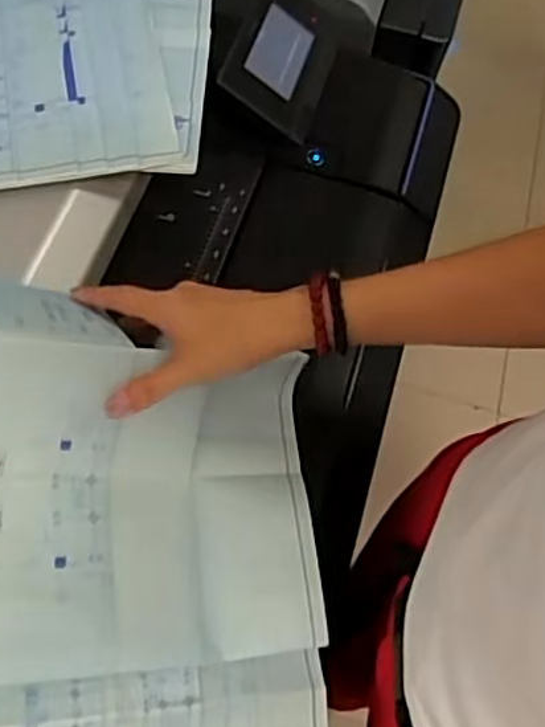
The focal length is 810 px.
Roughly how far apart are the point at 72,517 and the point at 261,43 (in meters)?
0.454

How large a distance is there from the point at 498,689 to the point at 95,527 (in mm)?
285

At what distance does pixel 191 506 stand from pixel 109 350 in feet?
0.467

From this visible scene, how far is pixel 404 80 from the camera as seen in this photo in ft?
2.696

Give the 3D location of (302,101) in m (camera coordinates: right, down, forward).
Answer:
(0.028, -0.250, 0.754)

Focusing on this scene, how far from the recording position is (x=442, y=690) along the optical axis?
0.415 meters

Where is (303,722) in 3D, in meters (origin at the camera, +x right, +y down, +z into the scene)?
(0.020, 0.234, 0.564)

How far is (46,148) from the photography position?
0.627 m

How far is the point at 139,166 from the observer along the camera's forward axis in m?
0.631

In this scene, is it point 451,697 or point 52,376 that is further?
point 52,376

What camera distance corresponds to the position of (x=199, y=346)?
0.529 m

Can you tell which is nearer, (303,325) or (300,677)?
(303,325)

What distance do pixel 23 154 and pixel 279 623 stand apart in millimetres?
398

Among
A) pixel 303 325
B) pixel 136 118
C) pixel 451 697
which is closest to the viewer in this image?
pixel 451 697

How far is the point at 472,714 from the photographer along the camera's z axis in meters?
0.396

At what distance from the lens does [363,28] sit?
881 mm

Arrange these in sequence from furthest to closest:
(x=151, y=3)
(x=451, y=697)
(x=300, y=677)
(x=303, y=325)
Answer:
(x=151, y=3) > (x=300, y=677) > (x=303, y=325) > (x=451, y=697)

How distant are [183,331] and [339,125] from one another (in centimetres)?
33.8

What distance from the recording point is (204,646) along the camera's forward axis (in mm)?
565

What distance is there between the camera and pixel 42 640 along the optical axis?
1.682ft

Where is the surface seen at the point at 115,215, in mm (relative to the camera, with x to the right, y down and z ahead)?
(-130, -123, 660)

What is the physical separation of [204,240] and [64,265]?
13.3 centimetres

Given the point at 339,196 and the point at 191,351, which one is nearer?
the point at 191,351
